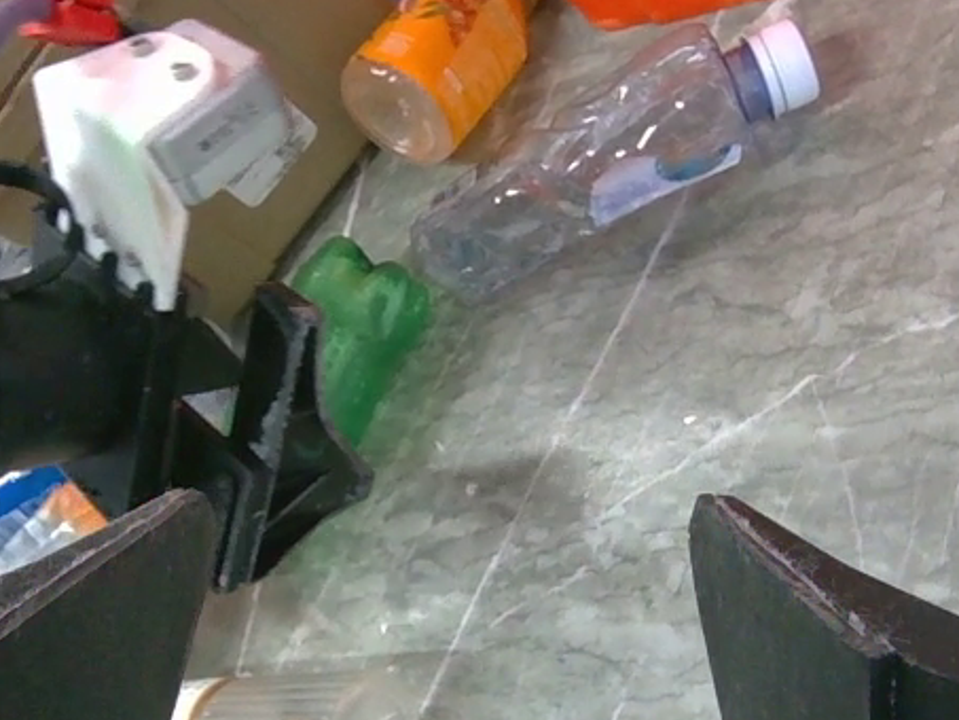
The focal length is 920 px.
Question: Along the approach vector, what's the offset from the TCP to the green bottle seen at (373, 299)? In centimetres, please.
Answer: 22.3

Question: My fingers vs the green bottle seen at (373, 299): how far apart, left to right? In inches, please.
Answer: 1.8 to the left

